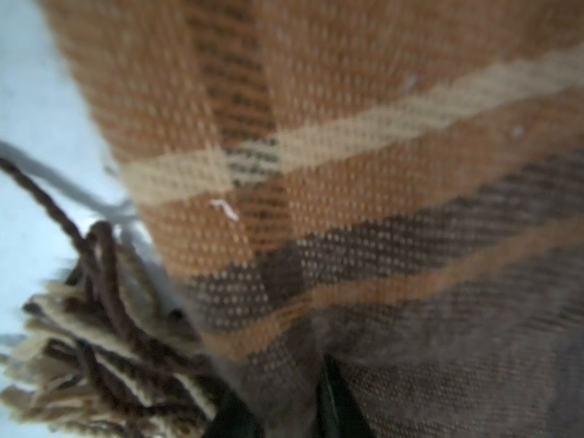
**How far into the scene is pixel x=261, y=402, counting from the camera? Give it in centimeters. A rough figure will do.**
7cm

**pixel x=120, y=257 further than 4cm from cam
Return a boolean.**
true

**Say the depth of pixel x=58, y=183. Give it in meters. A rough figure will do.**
0.07m

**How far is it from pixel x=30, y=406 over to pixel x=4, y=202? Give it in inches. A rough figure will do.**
3in

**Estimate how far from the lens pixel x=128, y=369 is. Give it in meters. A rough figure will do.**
0.09m

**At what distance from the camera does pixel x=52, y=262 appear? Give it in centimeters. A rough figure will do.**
8cm

